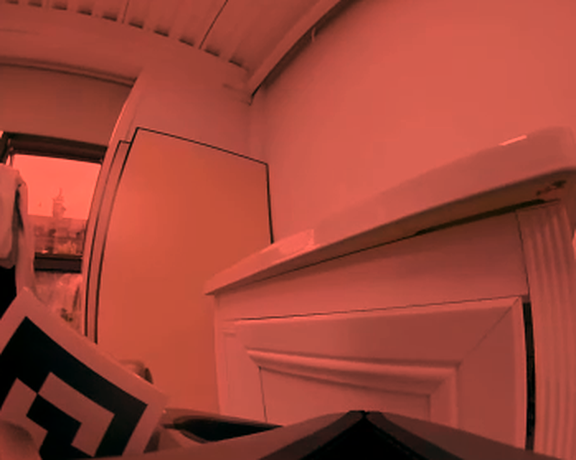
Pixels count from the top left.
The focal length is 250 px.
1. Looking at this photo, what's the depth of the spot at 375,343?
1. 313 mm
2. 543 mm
1
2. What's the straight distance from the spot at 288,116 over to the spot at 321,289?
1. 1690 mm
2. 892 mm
1
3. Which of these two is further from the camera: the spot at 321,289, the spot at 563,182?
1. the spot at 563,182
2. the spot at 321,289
2
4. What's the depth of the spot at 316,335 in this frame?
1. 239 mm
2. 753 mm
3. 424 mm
3
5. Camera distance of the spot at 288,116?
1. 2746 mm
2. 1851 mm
2
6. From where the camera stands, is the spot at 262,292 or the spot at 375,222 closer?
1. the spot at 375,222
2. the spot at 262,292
1
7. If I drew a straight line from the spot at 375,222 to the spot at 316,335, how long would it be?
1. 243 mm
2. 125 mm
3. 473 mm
1
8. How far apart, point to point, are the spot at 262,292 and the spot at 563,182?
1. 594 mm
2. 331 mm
1
